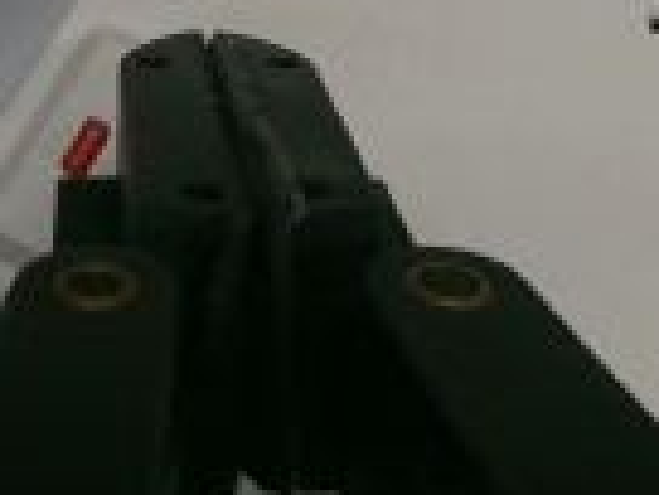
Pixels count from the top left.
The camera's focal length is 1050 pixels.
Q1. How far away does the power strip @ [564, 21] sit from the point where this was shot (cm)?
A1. Approx. 13.3 centimeters.

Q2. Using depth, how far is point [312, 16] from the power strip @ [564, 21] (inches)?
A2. Approx. 1.2 inches.

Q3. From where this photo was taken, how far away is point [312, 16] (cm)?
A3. Approx. 12.5 centimeters.

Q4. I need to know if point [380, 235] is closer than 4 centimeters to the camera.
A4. No.

